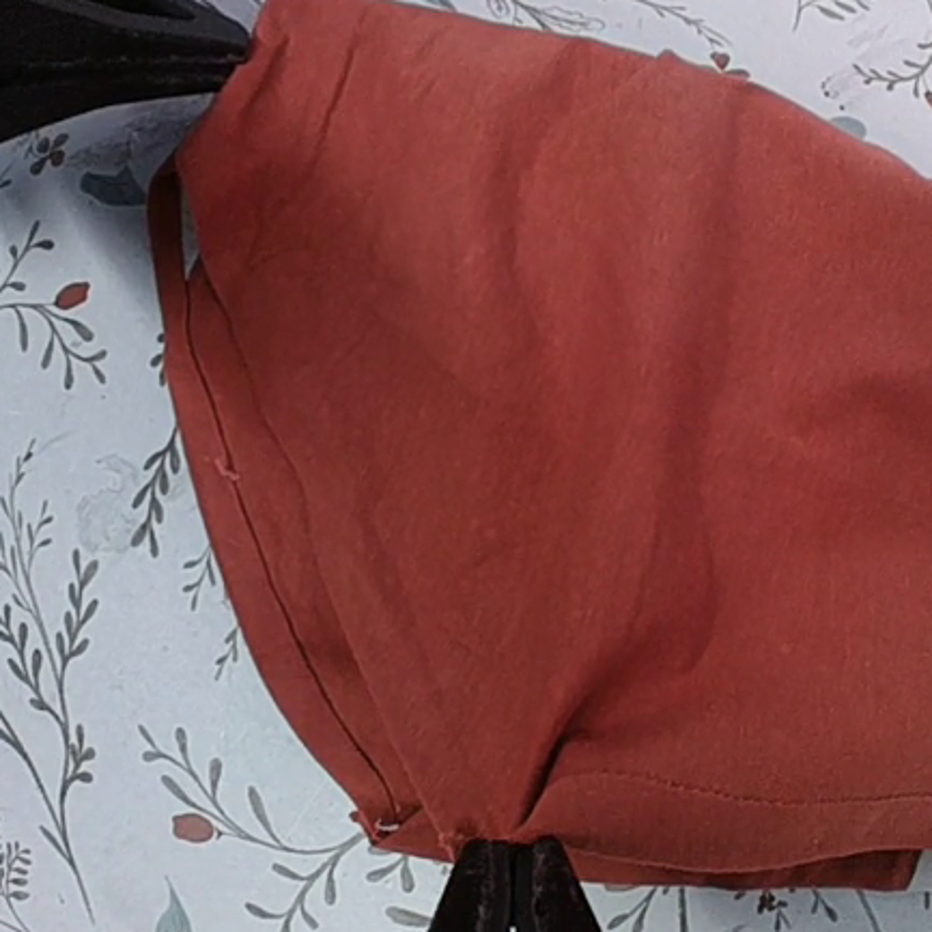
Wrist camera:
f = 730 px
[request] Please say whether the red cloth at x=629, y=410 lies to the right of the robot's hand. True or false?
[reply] True.
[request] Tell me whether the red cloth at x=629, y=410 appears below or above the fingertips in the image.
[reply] Above.
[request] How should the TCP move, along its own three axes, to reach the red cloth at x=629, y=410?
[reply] Right by 0.021 m, up by 0.045 m, forward by 0.060 m.
